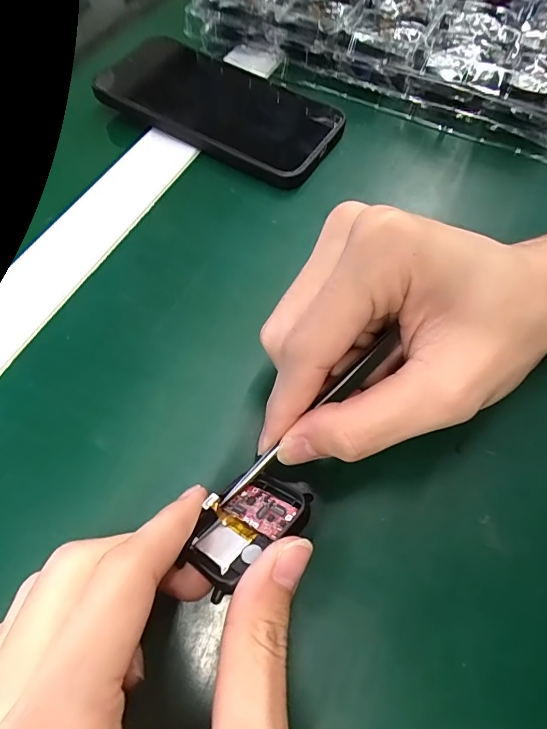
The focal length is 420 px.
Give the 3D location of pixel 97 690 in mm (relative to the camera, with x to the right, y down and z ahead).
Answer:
(-40, 73, 93)

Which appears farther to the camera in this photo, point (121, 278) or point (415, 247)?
point (121, 278)

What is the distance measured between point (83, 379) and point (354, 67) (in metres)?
0.275

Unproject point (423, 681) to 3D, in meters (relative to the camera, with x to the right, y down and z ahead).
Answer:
(0.054, 0.113, 0.148)

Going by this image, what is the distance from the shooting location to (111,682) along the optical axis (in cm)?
9.7

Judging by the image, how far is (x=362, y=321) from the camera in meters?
0.141

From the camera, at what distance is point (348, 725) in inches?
5.56

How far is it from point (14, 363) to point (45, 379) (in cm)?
1.9

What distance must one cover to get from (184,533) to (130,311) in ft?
0.387

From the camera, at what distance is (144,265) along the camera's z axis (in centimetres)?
22.7

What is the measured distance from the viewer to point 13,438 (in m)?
0.181

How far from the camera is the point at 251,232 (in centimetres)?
24.1

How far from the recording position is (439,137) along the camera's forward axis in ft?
0.953

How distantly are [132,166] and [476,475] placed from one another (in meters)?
0.287

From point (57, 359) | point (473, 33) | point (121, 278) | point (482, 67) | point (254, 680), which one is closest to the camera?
point (254, 680)

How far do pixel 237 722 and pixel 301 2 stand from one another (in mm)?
414

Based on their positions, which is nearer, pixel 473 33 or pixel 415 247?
pixel 415 247

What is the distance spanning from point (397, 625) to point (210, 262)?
0.191 m

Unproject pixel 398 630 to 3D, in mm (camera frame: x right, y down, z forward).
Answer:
(47, 100, 155)

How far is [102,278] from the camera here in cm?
22.0

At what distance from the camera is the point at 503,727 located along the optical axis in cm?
14.4

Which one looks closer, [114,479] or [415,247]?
[415,247]

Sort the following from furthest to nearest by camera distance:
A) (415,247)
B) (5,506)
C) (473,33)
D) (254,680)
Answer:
(473,33) → (5,506) → (415,247) → (254,680)
